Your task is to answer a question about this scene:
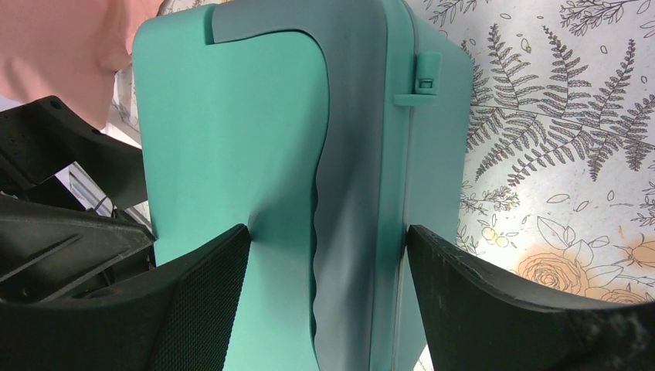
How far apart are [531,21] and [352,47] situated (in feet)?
0.52

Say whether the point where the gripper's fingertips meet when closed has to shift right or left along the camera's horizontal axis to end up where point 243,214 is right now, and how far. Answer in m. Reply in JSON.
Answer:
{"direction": "left", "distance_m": 0.038}

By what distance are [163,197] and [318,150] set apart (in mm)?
113

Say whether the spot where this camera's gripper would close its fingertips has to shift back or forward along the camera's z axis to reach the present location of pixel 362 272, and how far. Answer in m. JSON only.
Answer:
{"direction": "back", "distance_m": 0.026}

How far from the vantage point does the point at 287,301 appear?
5.69 inches

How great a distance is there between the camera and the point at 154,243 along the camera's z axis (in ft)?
0.67

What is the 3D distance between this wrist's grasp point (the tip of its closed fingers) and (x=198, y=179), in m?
0.07

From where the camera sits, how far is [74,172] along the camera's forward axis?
65.9cm

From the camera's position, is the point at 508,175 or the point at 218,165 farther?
the point at 508,175

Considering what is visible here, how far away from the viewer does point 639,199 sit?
0.19 m

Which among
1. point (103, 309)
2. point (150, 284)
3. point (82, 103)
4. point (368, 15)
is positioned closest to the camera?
point (103, 309)

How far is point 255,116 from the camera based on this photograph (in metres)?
0.14

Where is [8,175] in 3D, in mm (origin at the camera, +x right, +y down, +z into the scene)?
(-212, -9, 217)

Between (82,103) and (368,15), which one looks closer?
(368,15)

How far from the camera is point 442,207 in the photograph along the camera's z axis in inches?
7.32

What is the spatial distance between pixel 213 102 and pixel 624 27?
0.22 metres

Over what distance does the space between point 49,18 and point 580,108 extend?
515mm

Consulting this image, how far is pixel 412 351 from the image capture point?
0.532 feet

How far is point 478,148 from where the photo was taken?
233mm

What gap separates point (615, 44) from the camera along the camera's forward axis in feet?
0.60

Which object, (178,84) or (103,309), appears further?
(178,84)

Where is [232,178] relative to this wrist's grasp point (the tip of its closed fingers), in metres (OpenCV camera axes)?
(-0.043, -0.023, 0.001)

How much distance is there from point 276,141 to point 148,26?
100 mm

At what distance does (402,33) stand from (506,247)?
185 mm

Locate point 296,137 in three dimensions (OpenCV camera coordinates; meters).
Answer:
(-0.013, -0.019, 0.126)

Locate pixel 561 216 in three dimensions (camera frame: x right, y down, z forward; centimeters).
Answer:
(14.9, 1.8, 21.3)

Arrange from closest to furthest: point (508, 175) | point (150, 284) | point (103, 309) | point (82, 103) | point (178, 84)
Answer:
point (103, 309), point (150, 284), point (178, 84), point (508, 175), point (82, 103)
